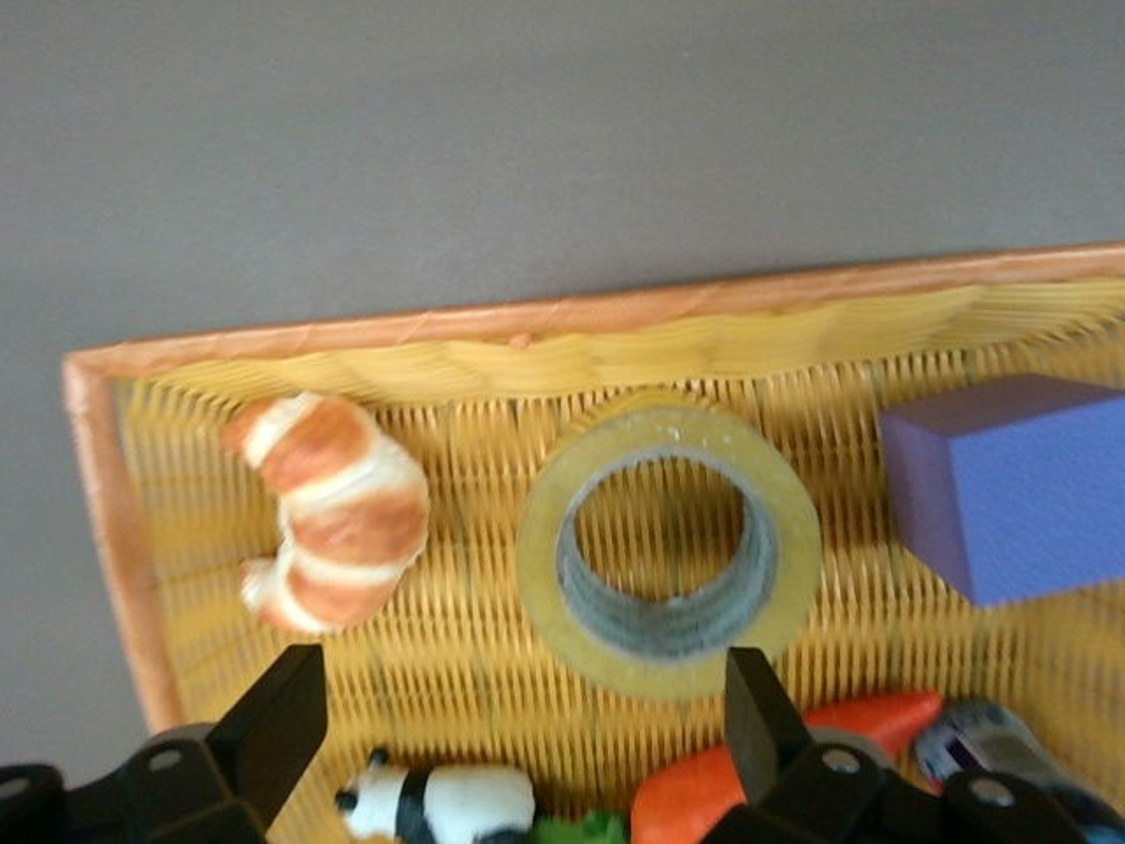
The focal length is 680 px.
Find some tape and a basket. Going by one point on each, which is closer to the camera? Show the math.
Tape: pixel (635, 646), depth ≈ 26.0 cm
Basket: pixel (447, 676), depth ≈ 30.9 cm
Depths: 26.0 < 30.9
Closer: tape
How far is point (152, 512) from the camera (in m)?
0.26
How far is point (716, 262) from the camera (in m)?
0.28
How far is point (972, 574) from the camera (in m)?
0.22
